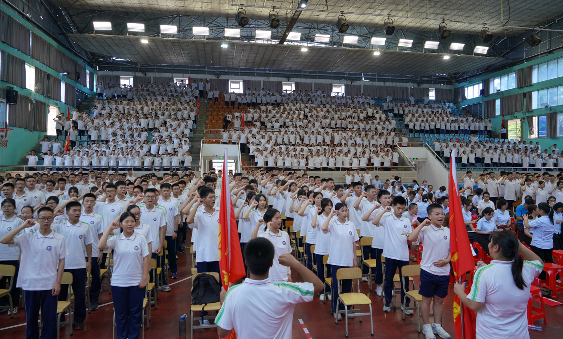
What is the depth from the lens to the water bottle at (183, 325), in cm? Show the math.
Edge pixels: (183, 314), (182, 335)
Actual size parallel to the image plane ≈ 28.6 cm
Apparent size = sqrt((183 - 182)^2 + (335 - 314)^2) = 21 px
Focal length ≈ 350 px
Depth = focal length * actual size / apparent size = 350 * 28.6 / 21 = 476.7 cm
